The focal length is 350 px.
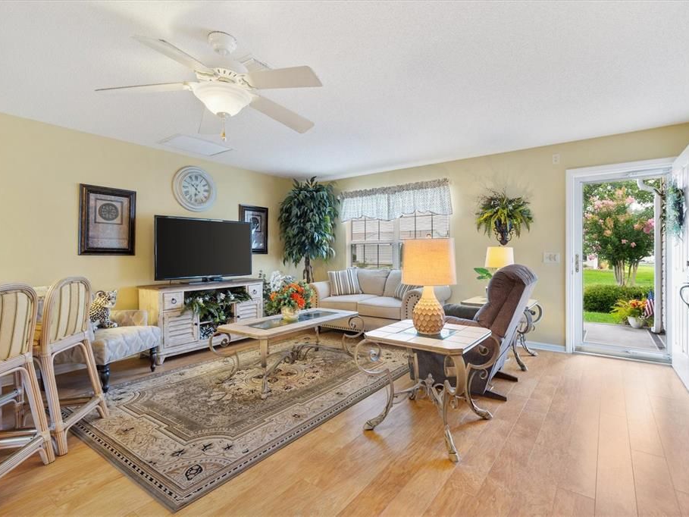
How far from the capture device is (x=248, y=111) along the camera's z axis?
3323 millimetres

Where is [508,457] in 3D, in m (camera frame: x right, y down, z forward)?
(0.93, 1.13, 1.96)

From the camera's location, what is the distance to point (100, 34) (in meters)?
2.18

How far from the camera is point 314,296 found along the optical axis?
5.17m

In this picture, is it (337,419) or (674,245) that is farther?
(674,245)

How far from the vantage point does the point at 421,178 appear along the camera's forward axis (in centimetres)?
524

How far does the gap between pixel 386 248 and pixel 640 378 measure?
11.6 ft

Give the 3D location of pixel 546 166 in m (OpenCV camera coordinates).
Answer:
(2.46, -1.12, 4.20)

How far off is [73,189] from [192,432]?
304 centimetres

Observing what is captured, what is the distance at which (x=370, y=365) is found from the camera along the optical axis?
358cm

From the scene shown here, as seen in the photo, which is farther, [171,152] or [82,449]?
[171,152]

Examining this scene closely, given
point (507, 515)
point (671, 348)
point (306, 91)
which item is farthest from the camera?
point (671, 348)

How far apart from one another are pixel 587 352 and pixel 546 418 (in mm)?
2108

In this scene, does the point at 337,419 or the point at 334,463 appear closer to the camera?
the point at 334,463

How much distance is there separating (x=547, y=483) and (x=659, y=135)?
3.79m

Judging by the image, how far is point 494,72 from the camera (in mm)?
2512

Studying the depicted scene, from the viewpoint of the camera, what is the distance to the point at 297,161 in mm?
5044

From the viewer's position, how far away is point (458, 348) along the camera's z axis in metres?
2.03

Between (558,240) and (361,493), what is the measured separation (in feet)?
12.1

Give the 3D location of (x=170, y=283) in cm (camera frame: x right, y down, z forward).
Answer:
(-215, 32, 448)

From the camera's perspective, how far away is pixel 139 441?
2.25m

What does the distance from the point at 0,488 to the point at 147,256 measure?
2943mm

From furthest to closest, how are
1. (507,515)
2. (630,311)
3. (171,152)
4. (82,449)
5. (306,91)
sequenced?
(630,311), (171,152), (306,91), (82,449), (507,515)
